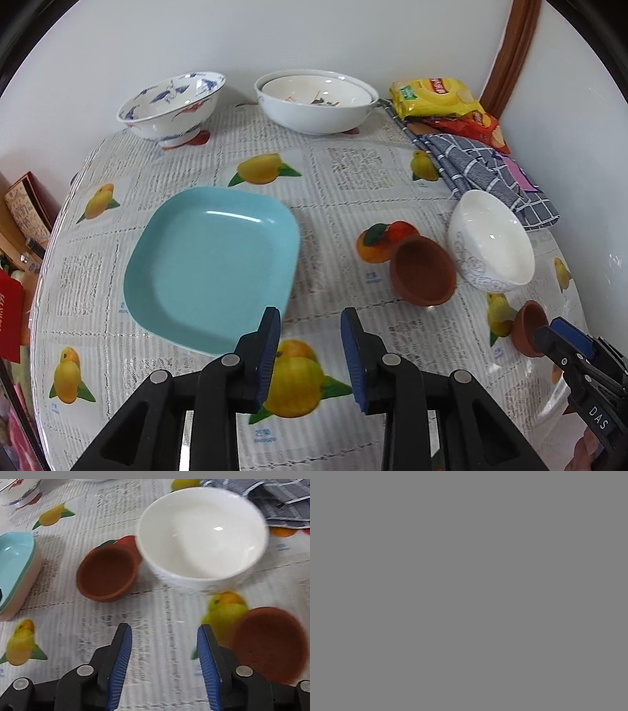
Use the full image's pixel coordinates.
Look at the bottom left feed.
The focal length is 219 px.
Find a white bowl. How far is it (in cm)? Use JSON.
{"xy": [203, 539], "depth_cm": 24.0}
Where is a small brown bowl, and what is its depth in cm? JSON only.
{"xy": [270, 645], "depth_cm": 16.2}
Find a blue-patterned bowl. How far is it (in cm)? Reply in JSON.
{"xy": [17, 479], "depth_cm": 34.1}
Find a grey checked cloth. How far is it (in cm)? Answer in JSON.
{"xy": [281, 486], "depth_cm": 25.9}
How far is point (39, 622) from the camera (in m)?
0.23
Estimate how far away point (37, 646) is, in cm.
21.6
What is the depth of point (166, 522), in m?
0.23
